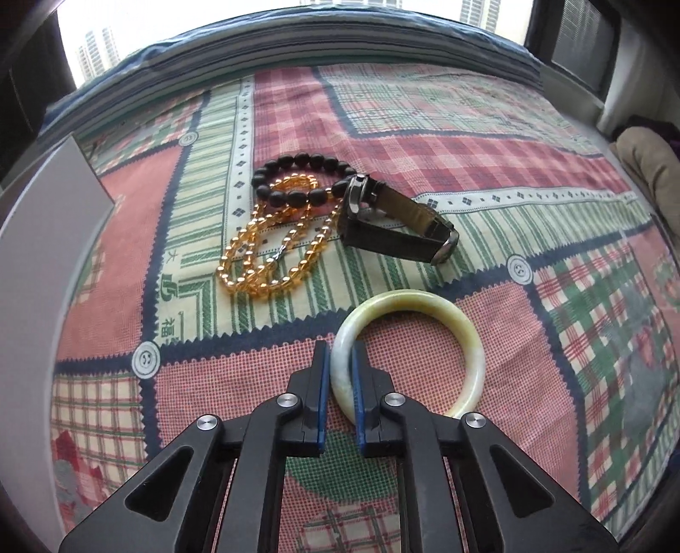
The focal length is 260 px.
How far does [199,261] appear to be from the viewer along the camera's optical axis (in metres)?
0.152

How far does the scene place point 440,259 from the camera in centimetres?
14.0

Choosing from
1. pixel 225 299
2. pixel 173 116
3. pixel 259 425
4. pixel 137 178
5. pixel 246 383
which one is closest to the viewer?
pixel 259 425

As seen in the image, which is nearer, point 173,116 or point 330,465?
point 330,465

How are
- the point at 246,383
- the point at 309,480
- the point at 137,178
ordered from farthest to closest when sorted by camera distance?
the point at 137,178 > the point at 246,383 > the point at 309,480

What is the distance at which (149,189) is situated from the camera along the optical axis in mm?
192

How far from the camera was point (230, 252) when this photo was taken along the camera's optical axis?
0.491 feet

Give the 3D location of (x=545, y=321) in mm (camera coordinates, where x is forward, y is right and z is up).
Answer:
(130, 134, -26)

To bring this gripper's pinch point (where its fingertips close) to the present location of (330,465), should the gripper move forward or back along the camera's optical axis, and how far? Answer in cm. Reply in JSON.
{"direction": "back", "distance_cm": 3.1}

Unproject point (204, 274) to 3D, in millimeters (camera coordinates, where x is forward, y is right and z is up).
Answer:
(148, -83, 5)

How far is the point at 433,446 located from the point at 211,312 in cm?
12.8

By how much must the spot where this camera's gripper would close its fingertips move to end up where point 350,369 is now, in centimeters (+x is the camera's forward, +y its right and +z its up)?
(-2.0, 0.6, -0.4)

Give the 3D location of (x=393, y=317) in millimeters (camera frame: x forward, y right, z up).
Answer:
(136, 30, -19)

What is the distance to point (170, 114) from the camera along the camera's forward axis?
0.273 metres

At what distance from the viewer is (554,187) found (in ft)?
0.648

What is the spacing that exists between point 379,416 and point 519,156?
30.6 cm

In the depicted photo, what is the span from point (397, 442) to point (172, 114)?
443 mm

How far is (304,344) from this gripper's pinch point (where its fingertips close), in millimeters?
17

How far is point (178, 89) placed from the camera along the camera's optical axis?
11.55 inches

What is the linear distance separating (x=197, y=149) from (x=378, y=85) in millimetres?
255

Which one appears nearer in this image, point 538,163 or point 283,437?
point 283,437

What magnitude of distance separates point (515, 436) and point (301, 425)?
117 millimetres

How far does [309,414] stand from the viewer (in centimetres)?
7.4

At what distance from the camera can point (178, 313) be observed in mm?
135

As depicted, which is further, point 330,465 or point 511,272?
point 511,272

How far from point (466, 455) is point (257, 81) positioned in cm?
45.8

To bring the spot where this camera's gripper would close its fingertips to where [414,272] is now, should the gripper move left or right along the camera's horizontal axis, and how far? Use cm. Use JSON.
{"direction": "right", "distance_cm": 4.5}
